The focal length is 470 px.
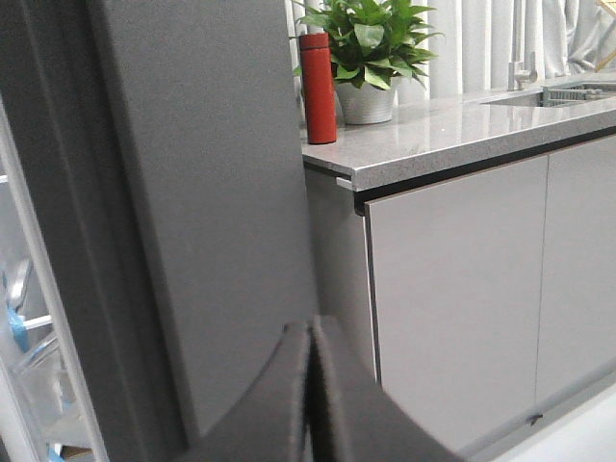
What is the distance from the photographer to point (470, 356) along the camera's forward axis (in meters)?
1.126

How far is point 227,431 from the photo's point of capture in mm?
69

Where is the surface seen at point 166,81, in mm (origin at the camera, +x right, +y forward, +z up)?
(-151, 518, 151)

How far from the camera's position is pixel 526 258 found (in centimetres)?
112.4

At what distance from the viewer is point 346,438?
6.6cm

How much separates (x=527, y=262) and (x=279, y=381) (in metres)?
1.180

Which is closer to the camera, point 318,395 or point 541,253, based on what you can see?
point 318,395

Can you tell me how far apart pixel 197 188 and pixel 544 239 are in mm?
901

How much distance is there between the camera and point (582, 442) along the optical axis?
1286mm

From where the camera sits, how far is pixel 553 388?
1373 millimetres

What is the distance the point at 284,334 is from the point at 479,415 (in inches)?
51.33

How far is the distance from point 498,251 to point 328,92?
52.1 cm

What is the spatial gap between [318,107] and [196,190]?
1.908 ft

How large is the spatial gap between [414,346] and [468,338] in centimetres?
16.7

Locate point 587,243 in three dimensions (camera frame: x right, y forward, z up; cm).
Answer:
(73.1, 123.7, -6.2)

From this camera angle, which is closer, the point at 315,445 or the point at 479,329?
the point at 315,445

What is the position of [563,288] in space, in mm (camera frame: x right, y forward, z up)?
(672, 1242, -178)

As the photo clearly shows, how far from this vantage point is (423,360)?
3.424ft

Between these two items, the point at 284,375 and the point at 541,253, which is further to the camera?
the point at 541,253

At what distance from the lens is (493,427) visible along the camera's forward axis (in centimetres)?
126.8

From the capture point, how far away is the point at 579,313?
52.14 inches
